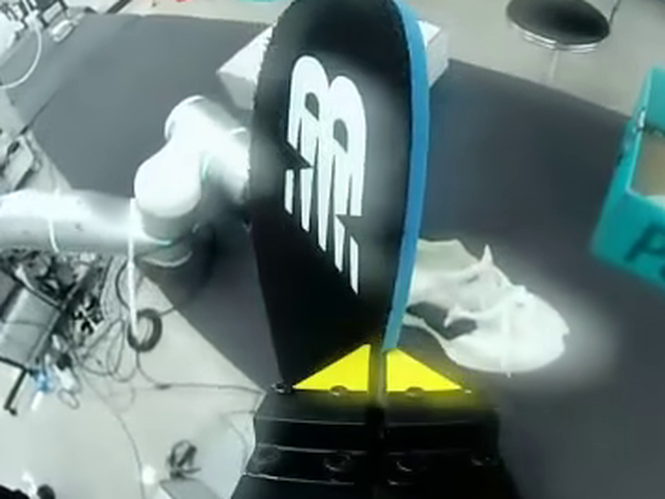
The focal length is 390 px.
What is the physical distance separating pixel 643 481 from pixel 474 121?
64.0 cm

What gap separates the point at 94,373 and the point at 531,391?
1.791 meters

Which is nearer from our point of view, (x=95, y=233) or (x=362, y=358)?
(x=362, y=358)

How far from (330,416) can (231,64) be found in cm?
80.0

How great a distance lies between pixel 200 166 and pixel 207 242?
168 mm

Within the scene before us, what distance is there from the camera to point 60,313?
1.628 m

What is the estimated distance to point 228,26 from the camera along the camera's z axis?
102.9 centimetres

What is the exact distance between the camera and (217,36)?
3.349 ft

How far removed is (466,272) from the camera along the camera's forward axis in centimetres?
43.1

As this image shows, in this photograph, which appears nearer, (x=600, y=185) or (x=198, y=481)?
(x=600, y=185)

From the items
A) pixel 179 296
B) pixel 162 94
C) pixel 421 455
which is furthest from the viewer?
pixel 162 94

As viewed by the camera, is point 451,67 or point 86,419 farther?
point 86,419

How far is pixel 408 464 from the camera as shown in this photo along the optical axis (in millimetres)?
72

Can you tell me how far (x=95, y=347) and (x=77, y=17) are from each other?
77.29 inches

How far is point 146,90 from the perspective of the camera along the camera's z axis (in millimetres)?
992

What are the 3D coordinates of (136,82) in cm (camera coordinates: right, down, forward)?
(-62.5, -48.9, 103.7)

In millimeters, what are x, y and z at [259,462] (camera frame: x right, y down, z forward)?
(-17, 46, 76)

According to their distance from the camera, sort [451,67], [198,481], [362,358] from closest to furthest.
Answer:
[362,358] → [451,67] → [198,481]

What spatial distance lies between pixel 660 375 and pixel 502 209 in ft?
1.143

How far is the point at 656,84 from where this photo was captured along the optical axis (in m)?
0.426

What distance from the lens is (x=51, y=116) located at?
46.38 inches

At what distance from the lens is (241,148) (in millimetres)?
542

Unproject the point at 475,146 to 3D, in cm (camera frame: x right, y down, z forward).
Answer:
(23.8, -17.1, 61.0)
